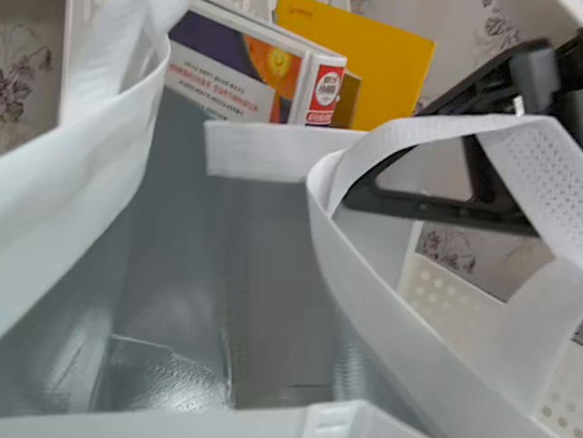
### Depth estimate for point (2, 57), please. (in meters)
0.650 m

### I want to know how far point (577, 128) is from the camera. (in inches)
8.1 in

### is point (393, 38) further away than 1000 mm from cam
No

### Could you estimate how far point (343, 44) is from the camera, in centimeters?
65.8 cm

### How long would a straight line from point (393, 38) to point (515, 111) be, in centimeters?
44.0 cm

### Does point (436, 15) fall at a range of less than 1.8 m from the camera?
Yes

